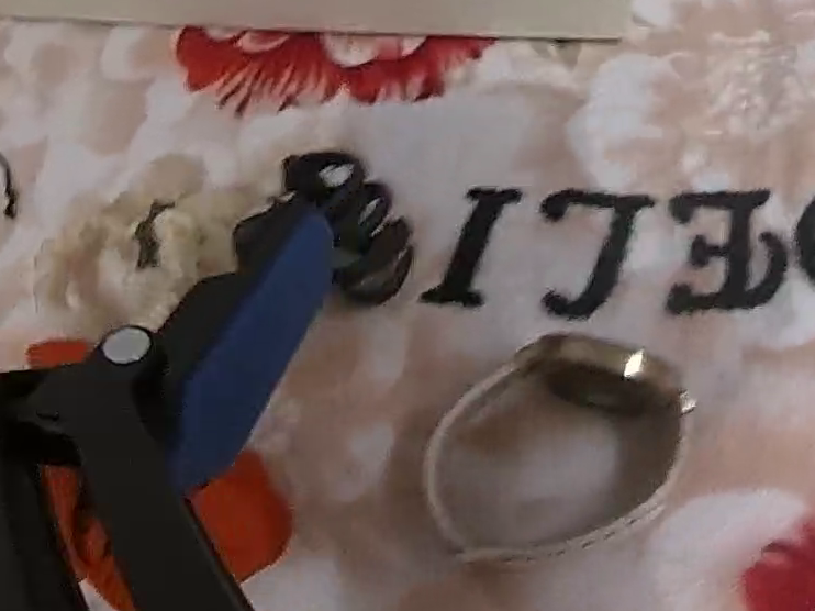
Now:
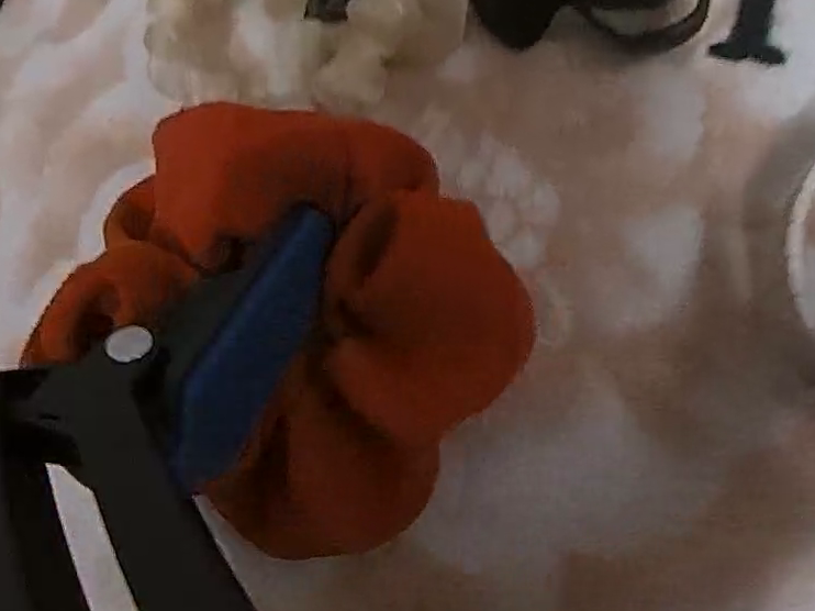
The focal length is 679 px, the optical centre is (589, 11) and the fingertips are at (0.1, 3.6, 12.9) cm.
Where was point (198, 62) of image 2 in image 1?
[76, 296]
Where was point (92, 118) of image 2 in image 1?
[10, 324]
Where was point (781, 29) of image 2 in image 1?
[483, 275]
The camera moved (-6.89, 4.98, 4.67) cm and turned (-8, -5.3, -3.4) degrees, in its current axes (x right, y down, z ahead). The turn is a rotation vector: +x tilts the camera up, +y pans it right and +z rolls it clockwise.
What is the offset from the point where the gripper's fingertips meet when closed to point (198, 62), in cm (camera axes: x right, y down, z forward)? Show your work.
In image 1: (76, 296)
Lens distortion: too large to triangulate
Estimated depth ≈ 13.6 cm
Right of the camera ≈ -8.9 cm
Down from the camera ≈ 1.2 cm
Offset = (right, down, depth) − fingertips = (-8.9, 1.2, 13.6) − (0.1, 3.6, 12.9) = (-9.0, -2.4, 0.7) cm
Would closing now pinch that exact spot? no
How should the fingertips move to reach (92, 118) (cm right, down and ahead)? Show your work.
In image 1: (10, 324)
Lens distortion: too large to triangulate
Estimated depth ≈ 14.3 cm
Right of the camera ≈ -13.2 cm
Down from the camera ≈ 2.8 cm
Offset = (right, down, depth) − fingertips = (-13.2, 2.8, 14.3) − (0.1, 3.6, 12.9) = (-13.3, -0.8, 1.4) cm
Would closing now pinch that exact spot? no
